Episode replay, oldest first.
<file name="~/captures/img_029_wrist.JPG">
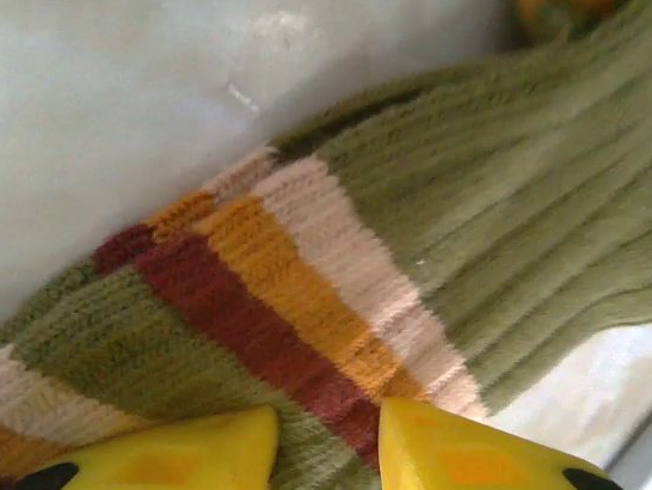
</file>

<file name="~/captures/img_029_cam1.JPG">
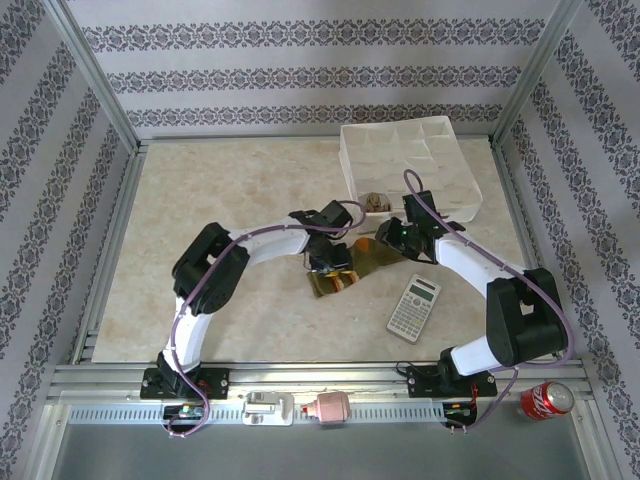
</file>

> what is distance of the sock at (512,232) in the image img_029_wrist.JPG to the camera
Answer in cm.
The sock at (512,232) in the image img_029_wrist.JPG sits about 8.4 cm away.
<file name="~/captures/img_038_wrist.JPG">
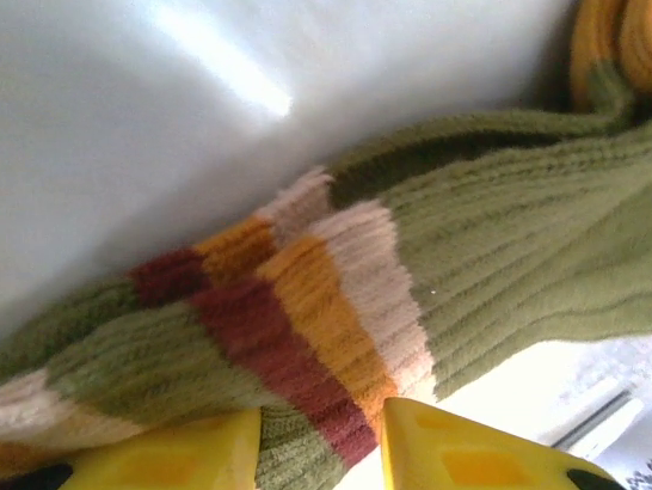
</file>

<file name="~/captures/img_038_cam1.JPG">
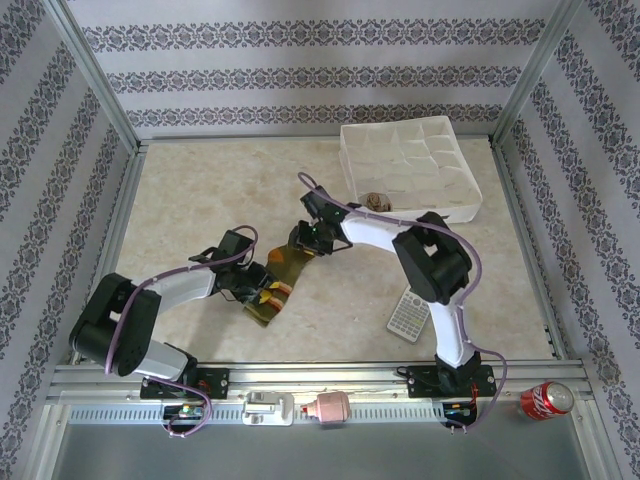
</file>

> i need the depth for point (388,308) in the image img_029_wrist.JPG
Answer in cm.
7.8 cm, roughly.
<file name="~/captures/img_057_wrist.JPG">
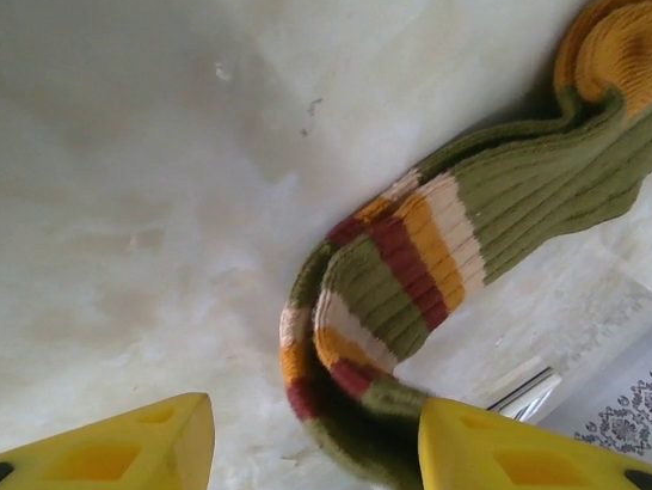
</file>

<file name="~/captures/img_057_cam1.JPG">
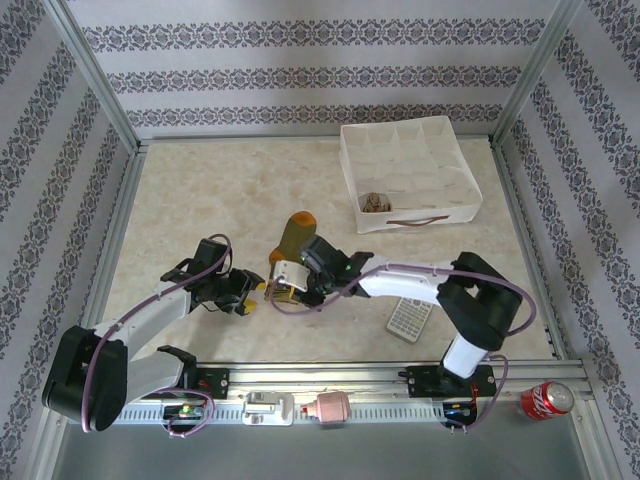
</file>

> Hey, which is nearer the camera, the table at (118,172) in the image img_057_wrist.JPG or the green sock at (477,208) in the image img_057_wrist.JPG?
I'd say the table.
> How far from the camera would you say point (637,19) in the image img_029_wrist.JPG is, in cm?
The depth is 7.0 cm.
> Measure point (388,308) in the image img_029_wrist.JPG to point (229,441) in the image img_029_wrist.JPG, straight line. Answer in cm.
Close to 3.2 cm.
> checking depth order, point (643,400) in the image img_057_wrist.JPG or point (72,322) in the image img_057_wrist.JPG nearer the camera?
Closer: point (72,322) in the image img_057_wrist.JPG
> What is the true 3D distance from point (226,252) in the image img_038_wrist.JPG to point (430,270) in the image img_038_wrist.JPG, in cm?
My estimate is 3.5 cm.
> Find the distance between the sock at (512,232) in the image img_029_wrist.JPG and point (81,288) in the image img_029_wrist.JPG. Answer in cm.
The distance is about 6.9 cm.
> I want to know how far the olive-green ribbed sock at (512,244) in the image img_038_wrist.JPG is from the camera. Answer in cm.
About 8.6 cm from the camera.
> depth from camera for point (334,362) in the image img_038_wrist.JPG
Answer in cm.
Roughly 8.2 cm.
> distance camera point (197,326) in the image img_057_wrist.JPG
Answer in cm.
It's about 12.0 cm away.
